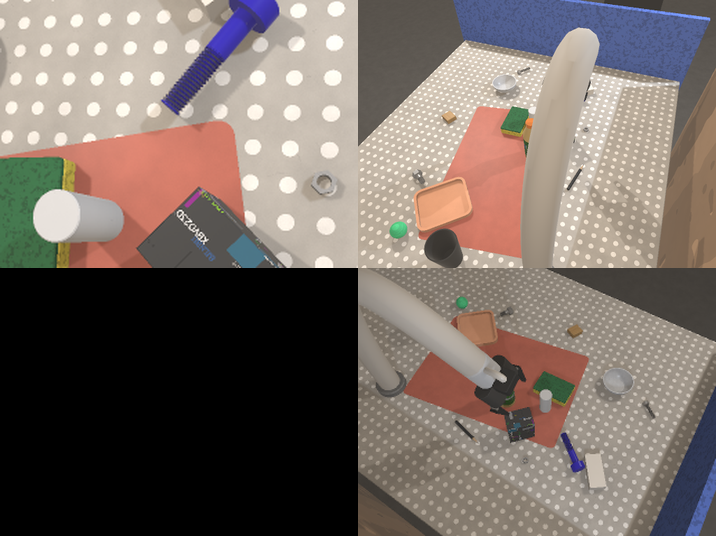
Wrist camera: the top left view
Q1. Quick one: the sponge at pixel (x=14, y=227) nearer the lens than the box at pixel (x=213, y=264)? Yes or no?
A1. No

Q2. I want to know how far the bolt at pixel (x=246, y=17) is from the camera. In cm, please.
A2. 33.7

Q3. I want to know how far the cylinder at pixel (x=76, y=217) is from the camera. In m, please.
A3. 0.274

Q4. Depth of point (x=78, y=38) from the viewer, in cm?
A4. 40.4

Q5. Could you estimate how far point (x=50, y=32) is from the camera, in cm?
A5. 41.3

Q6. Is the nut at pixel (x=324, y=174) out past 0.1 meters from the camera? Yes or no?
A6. Yes

